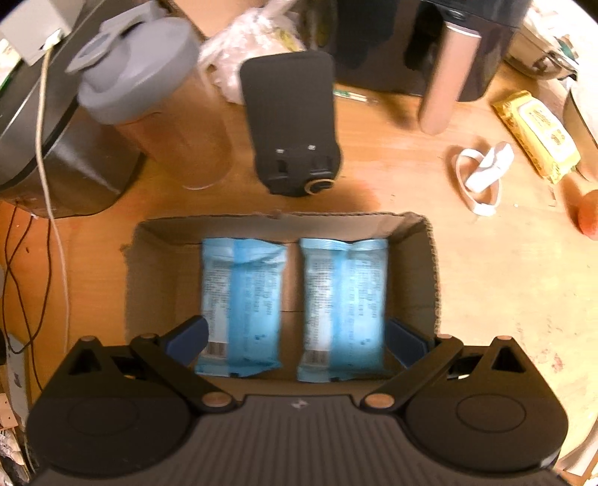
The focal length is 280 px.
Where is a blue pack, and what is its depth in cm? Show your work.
Position in the image: (242, 279)
Edge pixels: (201, 306), (280, 310)
Apparent size = sqrt((280 - 201)^2 + (310 - 306)^2) = 79 px
Actual size ≈ 7.0 cm
Depth = focal length * actual size / apparent size = 280 * 7.0 / 79 = 24.8 cm
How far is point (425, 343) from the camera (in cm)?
9.0
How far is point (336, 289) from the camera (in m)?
0.222
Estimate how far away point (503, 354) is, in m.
0.072
